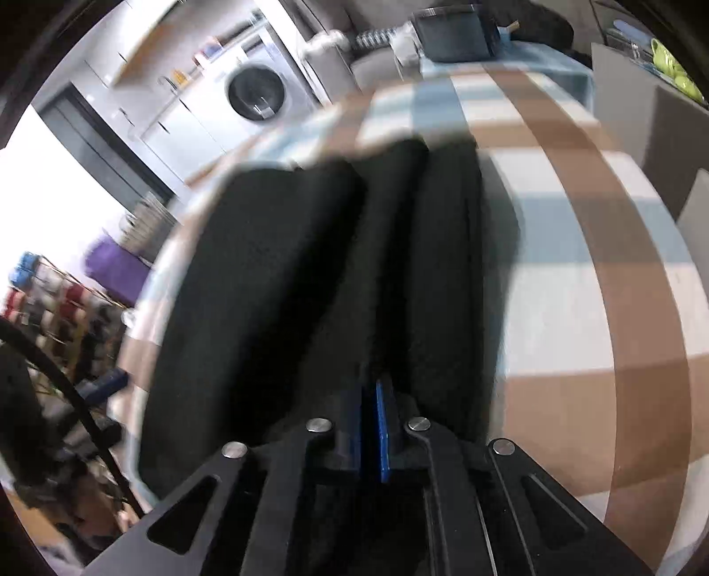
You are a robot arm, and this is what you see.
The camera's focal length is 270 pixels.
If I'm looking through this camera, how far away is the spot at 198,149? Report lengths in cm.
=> ~199.1 cm
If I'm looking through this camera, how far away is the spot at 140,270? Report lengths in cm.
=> ~119.7 cm
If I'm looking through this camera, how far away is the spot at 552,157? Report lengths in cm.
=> ~16.1 cm
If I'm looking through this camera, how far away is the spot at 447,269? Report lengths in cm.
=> ~12.9 cm
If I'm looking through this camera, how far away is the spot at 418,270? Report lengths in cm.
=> ~13.5 cm
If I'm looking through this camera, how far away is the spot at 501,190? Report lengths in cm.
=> ~16.1 cm
